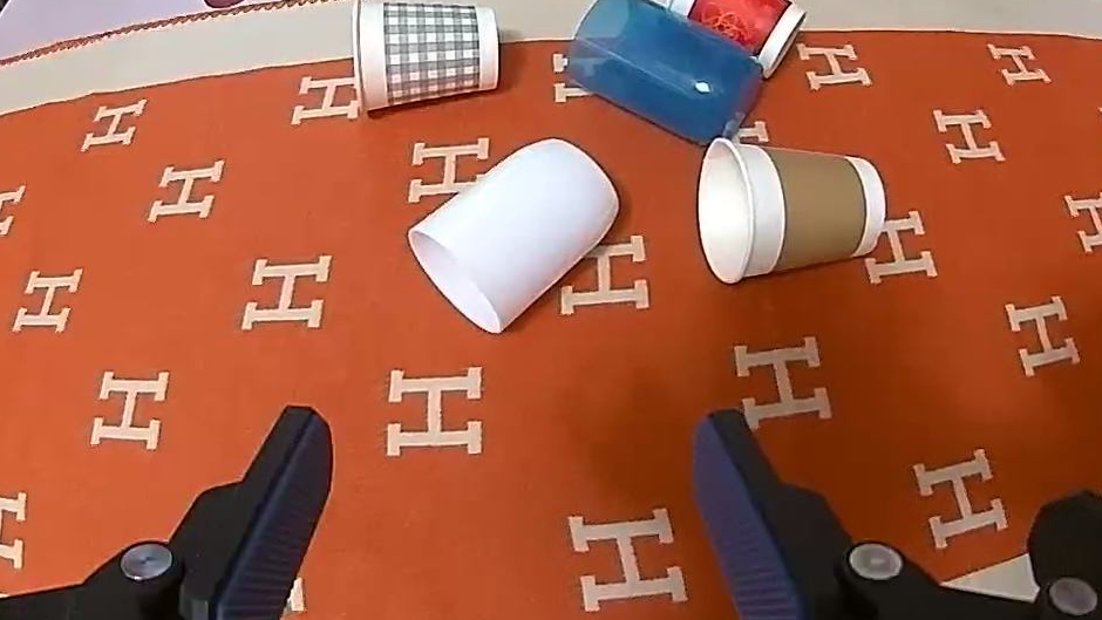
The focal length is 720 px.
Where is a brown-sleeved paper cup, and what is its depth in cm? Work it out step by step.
Position in the image: (790, 210)
Opposite edges: (790, 149), (790, 270)
Size in pixels = 270 - 149 = 121 px
Real size ≈ 6.1 cm
Distance = focal length * real size / size in pixels = 720 * 6.1 / 121 = 36.3 cm
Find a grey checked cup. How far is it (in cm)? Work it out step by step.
Position in the image: (424, 54)
Opposite edges: (353, 56), (499, 53)
Size in pixels = sqrt((499 - 353)^2 + (56 - 53)^2) = 146 px
Real size ≈ 8.9 cm
Distance = focal length * real size / size in pixels = 720 * 8.9 / 146 = 43.9 cm
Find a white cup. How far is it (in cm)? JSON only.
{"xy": [517, 232], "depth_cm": 34.7}
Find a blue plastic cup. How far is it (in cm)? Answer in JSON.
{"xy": [666, 63], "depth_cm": 41.0}
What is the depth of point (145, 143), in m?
0.47
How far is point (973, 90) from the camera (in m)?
0.45
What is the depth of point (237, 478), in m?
0.34
